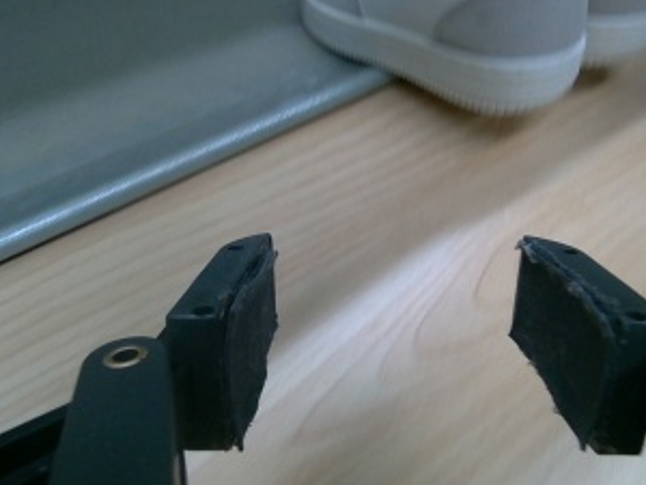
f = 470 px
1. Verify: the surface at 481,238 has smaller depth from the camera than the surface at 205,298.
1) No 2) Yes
1
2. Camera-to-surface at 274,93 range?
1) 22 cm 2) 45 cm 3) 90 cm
1
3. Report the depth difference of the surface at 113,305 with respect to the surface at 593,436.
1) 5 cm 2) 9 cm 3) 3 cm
2
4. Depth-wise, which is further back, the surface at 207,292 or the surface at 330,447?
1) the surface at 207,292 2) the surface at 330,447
2
